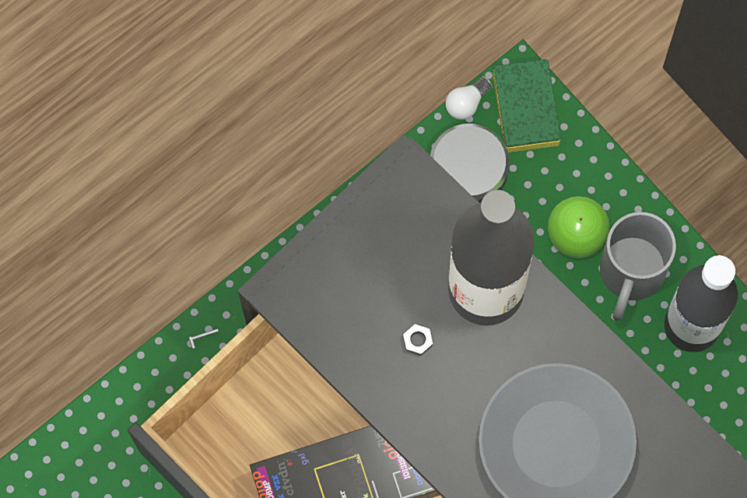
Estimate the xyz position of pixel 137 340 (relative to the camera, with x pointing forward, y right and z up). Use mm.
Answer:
(3376, -317, -123)

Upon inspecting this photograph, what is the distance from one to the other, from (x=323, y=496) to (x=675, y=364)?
1.315ft

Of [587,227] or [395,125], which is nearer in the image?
[587,227]

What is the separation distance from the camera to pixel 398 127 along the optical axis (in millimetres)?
3449

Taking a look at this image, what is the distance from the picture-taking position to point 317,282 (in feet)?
8.230

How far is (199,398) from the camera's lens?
101.78 inches

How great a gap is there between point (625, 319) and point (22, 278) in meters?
1.046

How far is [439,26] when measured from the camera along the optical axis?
3.486 metres

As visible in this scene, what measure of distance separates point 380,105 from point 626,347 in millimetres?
1041

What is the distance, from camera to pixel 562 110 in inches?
107.10

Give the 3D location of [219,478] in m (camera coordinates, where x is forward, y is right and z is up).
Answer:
(2.604, -0.160, -0.237)

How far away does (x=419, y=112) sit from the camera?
11.332 feet

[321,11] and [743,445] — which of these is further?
[321,11]

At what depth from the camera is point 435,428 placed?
2470mm

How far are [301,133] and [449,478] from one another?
1076 mm

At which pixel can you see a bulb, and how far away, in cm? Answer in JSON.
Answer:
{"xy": [467, 99], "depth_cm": 269.0}

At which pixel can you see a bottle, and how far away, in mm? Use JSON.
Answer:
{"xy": [490, 260], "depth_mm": 2293}

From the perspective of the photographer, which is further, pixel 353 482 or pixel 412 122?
pixel 412 122

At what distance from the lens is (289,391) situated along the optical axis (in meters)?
2.627
